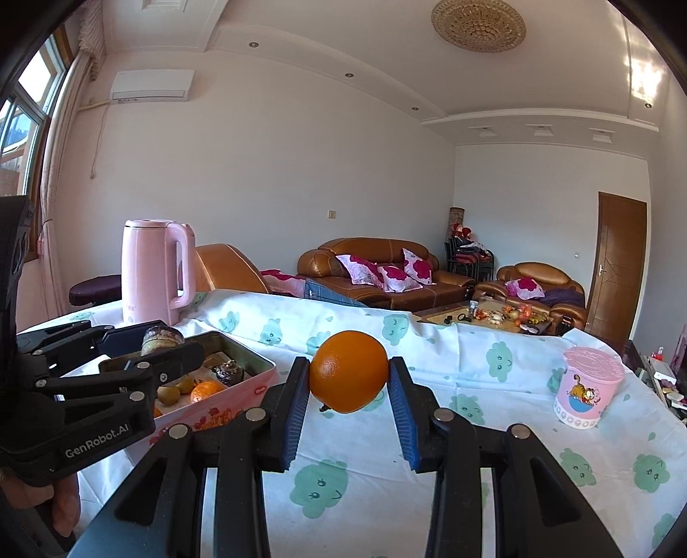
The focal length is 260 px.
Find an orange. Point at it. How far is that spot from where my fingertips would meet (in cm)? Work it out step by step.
Where the fingertips would meet: at (348, 368), depth ≈ 12.9 cm
Orange: at (349, 371), depth ≈ 10.4 cm
Ahead = object depth − fingertip depth = 10.4 − 12.9 = -2.5 cm
Right of the fingertips ≈ 0.0 cm
Down from the fingertips ≈ -0.6 cm
Distance = √(ahead² + right² + down²) = √((-2.5)² + 0.0² + (-0.6)²) = 2.6 cm
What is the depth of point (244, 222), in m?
2.23
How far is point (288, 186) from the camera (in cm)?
242.2
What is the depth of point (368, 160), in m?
2.94
